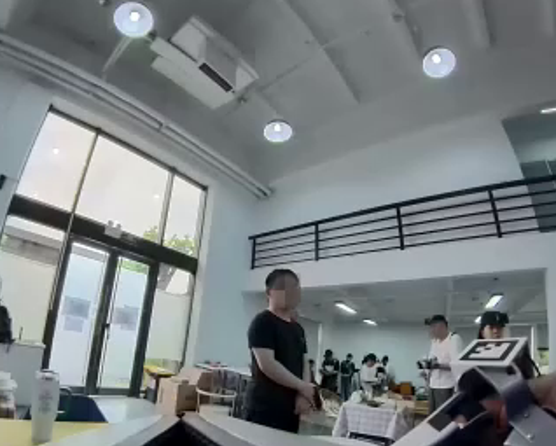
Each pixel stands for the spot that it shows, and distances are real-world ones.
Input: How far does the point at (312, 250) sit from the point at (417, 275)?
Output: About 6.3 ft
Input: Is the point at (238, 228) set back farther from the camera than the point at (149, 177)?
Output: Yes
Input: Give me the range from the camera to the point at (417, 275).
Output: About 13.9 ft
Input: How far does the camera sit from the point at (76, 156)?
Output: About 11.6 ft
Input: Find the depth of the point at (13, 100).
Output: About 8.4 ft
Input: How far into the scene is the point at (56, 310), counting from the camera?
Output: About 8.6 ft
